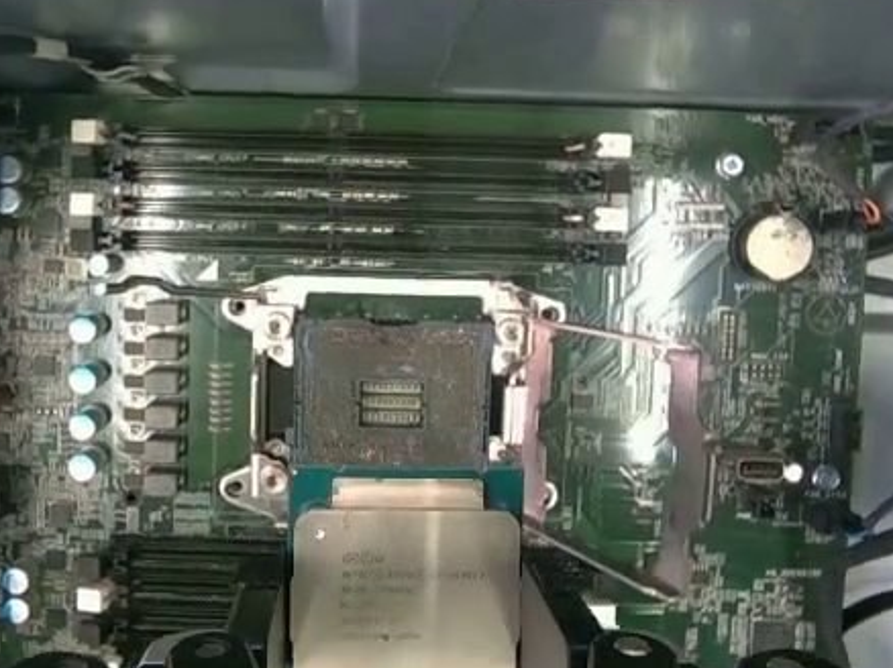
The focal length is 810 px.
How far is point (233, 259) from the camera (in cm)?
24.3
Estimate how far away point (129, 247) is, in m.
0.24
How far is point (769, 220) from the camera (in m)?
0.24
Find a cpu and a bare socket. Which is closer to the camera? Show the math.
Cpu: pixel (404, 603), depth: about 14.6 cm
Bare socket: pixel (390, 400), depth: about 24.4 cm
Comparison: 14.6 < 24.4
Closer: cpu
